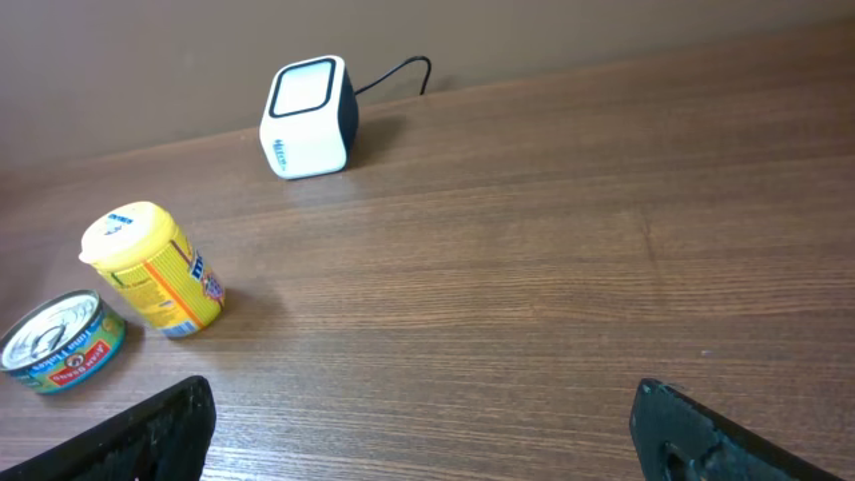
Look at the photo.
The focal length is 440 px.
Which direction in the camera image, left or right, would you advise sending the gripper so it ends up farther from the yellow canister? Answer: right
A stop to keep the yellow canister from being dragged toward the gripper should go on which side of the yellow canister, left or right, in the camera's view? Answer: right
